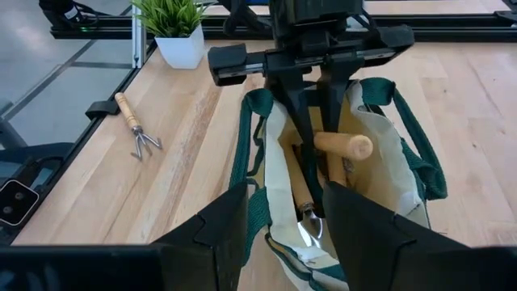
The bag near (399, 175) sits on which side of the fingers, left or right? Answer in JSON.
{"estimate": "right"}
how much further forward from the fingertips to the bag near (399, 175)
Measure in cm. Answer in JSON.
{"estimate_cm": 6.6}
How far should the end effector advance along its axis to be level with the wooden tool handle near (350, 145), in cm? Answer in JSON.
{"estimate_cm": 7.6}
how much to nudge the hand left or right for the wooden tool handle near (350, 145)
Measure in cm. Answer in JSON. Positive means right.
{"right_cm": 5.3}
